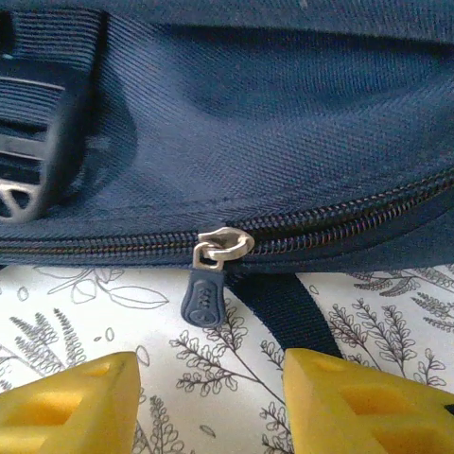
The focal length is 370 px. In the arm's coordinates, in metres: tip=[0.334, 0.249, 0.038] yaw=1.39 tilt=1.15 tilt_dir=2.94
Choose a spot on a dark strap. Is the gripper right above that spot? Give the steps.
Dark strap: at (280, 313)
Where the gripper would land: (208, 394)
Gap right in the picture ≈ 0.024 m
Gap up in the picture ≈ 0.024 m
Picture right, in the arm's axes = (cos(yaw), sin(yaw)) = (cos(1.39), sin(1.39)) = (0.180, 0.984)
Picture up, in the arm's axes = (-sin(yaw), cos(yaw)) = (-0.984, 0.180)
Move = gap right · picture right + gap up · picture up = 0.024 · (0.180, 0.984) + 0.024 · (-0.984, 0.180) = (-0.019, 0.028) m
Goal = tip + move = (0.334, 0.249) + (-0.019, 0.028) = (0.315, 0.277) m
Distance to move = √((-0.019)² + 0.028²) = 0.034 m
Lined up (within 0.02 m)? 0.034 ≥ 0.02, so no
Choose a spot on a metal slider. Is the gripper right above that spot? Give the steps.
Metal slider: at (222, 243)
Where the gripper would land: (208, 394)
Gap right in the picture ≈ 0.002 m
Gap up in the picture ≈ 0.024 m
Picture right, in the arm's axes = (cos(yaw), sin(yaw)) = (cos(1.39), sin(1.39)) = (0.180, 0.984)
Picture up, in the arm's axes = (-sin(yaw), cos(yaw)) = (-0.984, 0.180)
Move = gap right · picture right + gap up · picture up = 0.002 · (0.180, 0.984) + 0.024 · (-0.984, 0.180) = (-0.023, 0.006) m
Goal = tip + move = (0.334, 0.249) + (-0.023, 0.006) = (0.311, 0.255) m
Distance to move = √((-0.023)² + 0.006²) = 0.024 m
Lined up (within 0.02 m)? 0.024 ≥ 0.02, so no
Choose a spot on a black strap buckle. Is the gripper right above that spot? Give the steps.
Black strap buckle: at (7, 151)
Where the gripper would land: (208, 394)
Gap right in the picture ≈ -0.049 m
Gap up in the picture ≈ 0.037 m
Picture right, in the arm's axes = (cos(yaw), sin(yaw)) = (cos(1.39), sin(1.39)) = (0.180, 0.984)
Picture up, in the arm's axes = (-sin(yaw), cos(yaw)) = (-0.984, 0.180)
Move = gap right · picture right + gap up · picture up = -0.049 · (0.180, 0.984) + 0.037 · (-0.984, 0.180) = (-0.045, -0.042) m
Goal = tip + move = (0.334, 0.249) + (-0.045, -0.042) = (0.289, 0.207) m
Distance to move = √((-0.045)² + (-0.042)²) = 0.062 m
Lined up (within 0.02 m)? 0.062 ≥ 0.02, so no
